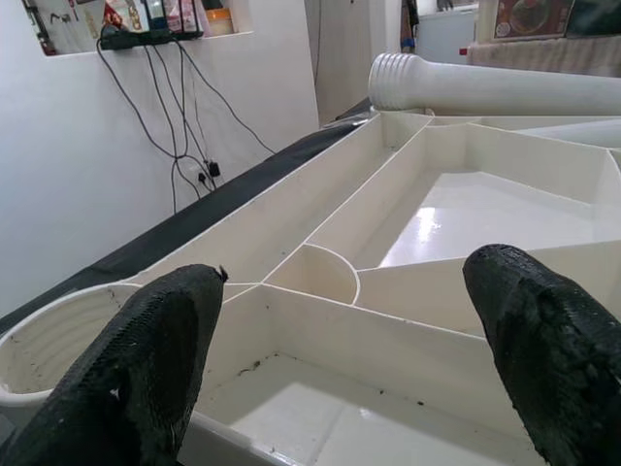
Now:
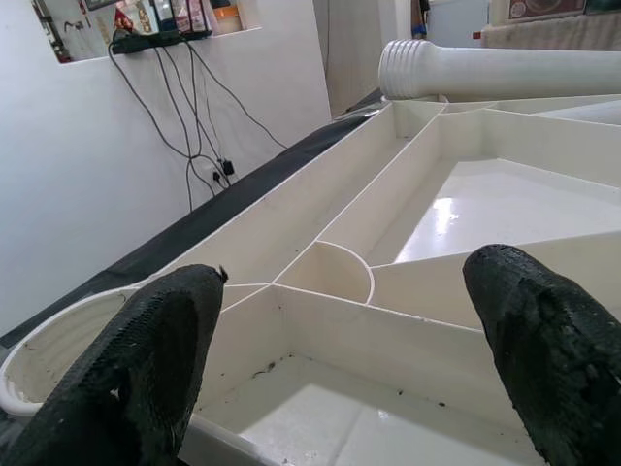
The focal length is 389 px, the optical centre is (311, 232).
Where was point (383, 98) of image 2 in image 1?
[372, 108]
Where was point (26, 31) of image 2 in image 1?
[12, 21]
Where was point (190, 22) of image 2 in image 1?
[181, 22]
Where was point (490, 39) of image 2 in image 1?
[476, 56]
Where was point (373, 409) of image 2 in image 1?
[355, 407]
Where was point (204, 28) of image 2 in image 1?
[195, 29]
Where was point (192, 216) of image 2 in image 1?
[178, 216]
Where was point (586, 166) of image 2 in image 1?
[562, 182]
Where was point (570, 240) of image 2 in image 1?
[544, 251]
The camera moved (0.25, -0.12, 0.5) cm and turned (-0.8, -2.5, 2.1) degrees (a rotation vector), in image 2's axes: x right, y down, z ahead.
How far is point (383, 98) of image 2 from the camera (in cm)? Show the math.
In image 1: (372, 108)
Lens distortion: small
Without the rotation = (372, 108) rotated by (0.8, 2.5, -2.1) degrees = (385, 99)
Parallax in x = 385 − 383 = 2 px, too small to triangulate
Estimated depth ≈ 33.8 cm
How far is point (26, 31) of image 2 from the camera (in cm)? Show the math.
In image 1: (12, 21)
Lens distortion: small
Without the rotation = (12, 21) rotated by (0.8, 2.5, -2.1) degrees = (29, 31)
Parallax in x = 29 − 26 = 3 px, too small to triangulate
Estimated depth ≈ 104.5 cm
